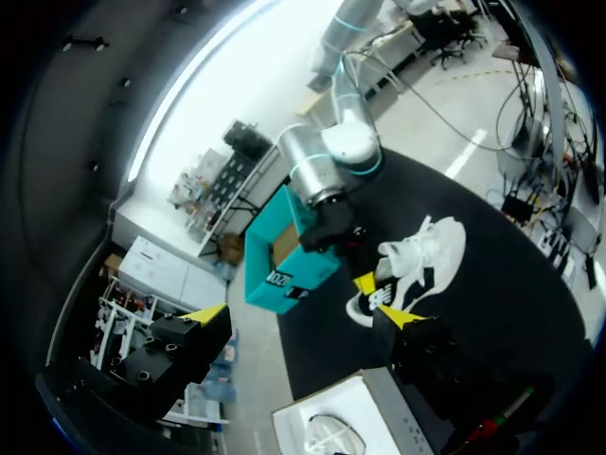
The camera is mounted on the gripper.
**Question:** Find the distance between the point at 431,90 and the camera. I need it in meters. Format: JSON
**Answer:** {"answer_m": 1.642}

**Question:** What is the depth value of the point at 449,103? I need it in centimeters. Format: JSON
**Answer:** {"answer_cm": 136.7}

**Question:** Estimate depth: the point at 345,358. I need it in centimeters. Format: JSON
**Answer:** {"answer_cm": 40.8}

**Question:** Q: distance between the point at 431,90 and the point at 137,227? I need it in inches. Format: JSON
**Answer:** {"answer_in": 188.7}

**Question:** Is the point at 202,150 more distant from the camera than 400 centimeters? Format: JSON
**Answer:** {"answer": false}

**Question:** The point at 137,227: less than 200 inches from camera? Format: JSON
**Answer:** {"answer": true}

